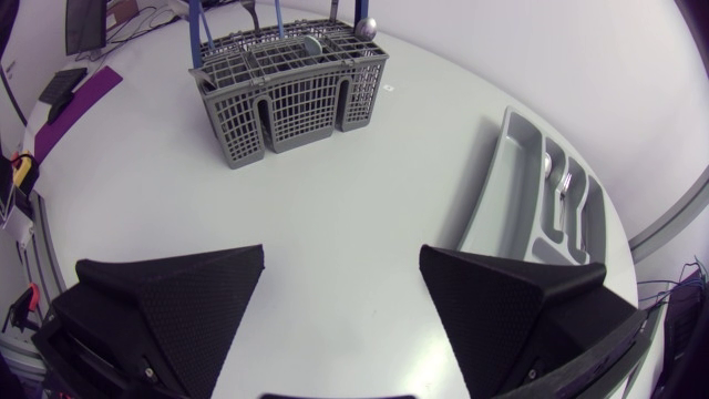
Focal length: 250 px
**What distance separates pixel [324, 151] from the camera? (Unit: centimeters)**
33.4 cm

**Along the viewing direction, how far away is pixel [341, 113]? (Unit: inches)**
13.2 in

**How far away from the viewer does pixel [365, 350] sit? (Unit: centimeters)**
20.4 cm

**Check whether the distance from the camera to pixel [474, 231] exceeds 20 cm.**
yes

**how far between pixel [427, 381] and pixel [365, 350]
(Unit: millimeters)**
76 mm

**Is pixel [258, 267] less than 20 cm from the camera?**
yes

